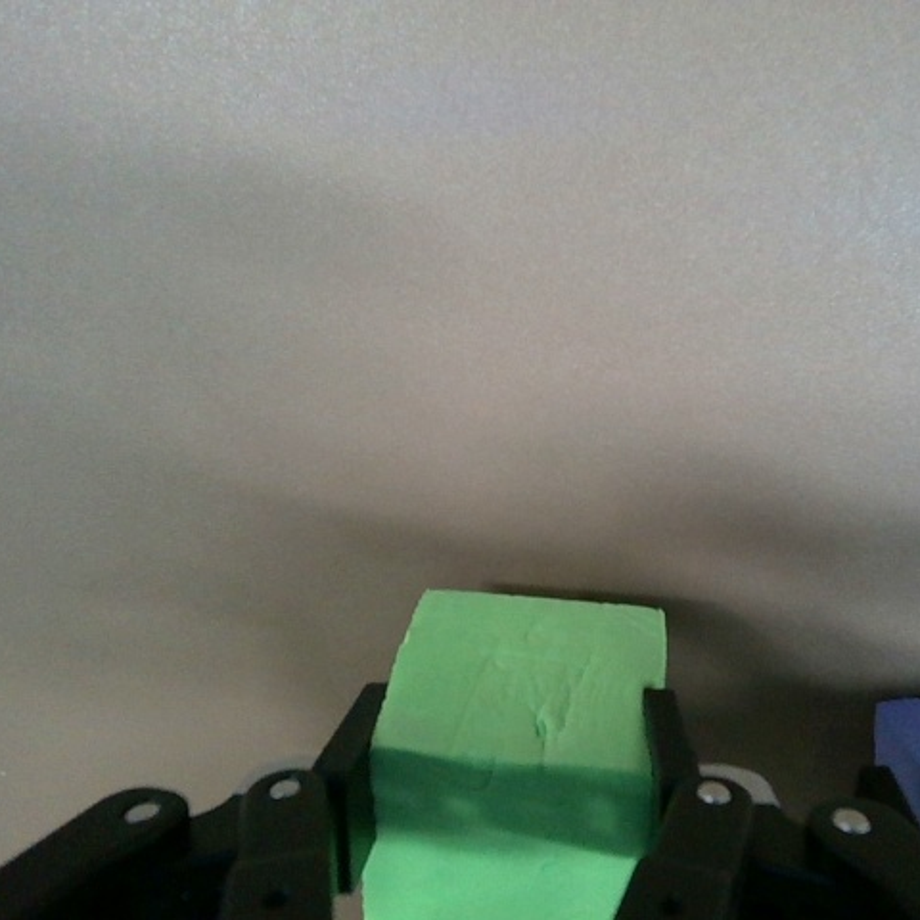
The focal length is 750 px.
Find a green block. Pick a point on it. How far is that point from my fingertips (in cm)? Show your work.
Where the fingertips would meet: at (519, 749), depth ≈ 16.4 cm
Green block: at (510, 756), depth ≈ 13.0 cm
Ahead = object depth − fingertip depth = 13.0 − 16.4 = -3.4 cm
Right of the fingertips ≈ 0.1 cm
Down from the fingertips ≈ -1.2 cm
Straight-line distance = √(ahead² + right² + down²) = √((-3.4)² + 0.1² + (-1.2)²) = 3.6 cm
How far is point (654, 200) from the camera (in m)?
0.178
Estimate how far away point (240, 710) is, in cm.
22.2
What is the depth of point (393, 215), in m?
0.179
